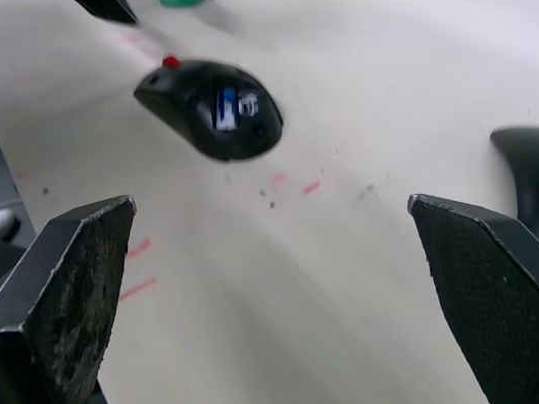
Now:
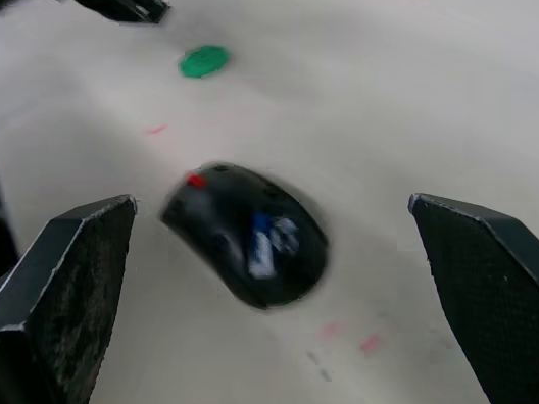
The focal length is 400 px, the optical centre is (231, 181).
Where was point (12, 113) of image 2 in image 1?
out of view
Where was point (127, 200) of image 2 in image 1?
on the gripper
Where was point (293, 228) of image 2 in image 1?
[255, 100]
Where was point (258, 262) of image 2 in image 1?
[223, 119]
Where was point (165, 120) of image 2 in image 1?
[143, 32]
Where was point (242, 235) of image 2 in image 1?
[212, 97]
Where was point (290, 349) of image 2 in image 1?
[244, 189]
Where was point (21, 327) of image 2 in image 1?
on the gripper
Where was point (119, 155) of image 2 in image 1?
[96, 53]
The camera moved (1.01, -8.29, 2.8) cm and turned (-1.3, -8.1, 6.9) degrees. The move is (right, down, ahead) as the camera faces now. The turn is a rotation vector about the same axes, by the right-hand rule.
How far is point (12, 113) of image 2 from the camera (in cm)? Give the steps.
Same point in image 1: out of view, so can't triangulate
Estimated depth ≈ 41.1 cm
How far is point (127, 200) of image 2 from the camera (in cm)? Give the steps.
Same point in image 1: it moves with the camera, so can't triangulate
Estimated depth ≈ 9.4 cm
